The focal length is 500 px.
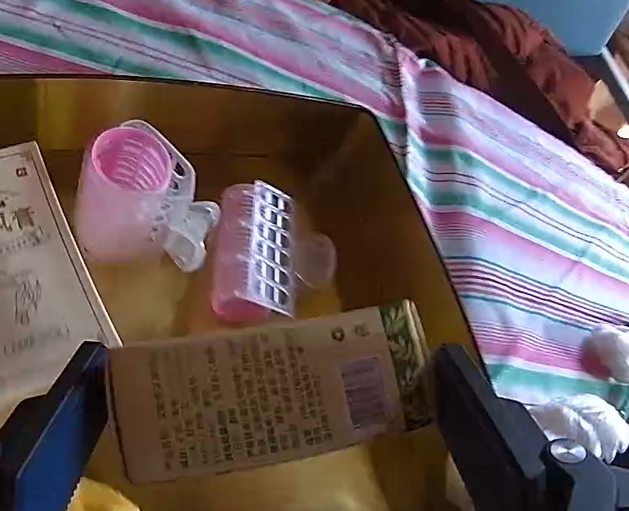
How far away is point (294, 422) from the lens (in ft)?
0.329

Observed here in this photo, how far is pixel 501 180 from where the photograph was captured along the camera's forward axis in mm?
409

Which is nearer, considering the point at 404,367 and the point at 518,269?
the point at 404,367

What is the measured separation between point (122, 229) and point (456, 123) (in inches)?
12.49

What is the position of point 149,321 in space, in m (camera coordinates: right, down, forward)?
(-0.073, 0.030, 0.214)

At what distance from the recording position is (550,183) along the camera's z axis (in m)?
0.457

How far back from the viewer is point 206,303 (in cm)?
23.2

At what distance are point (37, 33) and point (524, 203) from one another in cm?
40.1

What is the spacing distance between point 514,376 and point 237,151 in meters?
0.221

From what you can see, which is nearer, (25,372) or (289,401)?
(289,401)

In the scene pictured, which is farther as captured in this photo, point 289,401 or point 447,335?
point 447,335

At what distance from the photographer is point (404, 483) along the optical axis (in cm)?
23.3

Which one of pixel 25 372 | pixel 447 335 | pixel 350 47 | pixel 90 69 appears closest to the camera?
pixel 25 372

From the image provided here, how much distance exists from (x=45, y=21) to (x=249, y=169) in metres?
0.174

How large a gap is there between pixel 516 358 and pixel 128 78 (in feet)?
0.927

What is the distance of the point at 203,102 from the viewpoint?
0.237m

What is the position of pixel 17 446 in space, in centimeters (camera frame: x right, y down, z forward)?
(-5.0, 3.4, 7.1)

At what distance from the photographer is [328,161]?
0.295m

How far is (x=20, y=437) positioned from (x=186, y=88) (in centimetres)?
19.0

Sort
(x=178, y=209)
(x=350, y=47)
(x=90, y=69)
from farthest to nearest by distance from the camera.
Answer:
1. (x=350, y=47)
2. (x=90, y=69)
3. (x=178, y=209)

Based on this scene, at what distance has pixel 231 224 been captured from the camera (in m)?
0.227

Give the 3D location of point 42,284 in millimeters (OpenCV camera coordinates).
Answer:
(-91, 11, 152)

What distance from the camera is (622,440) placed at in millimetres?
158
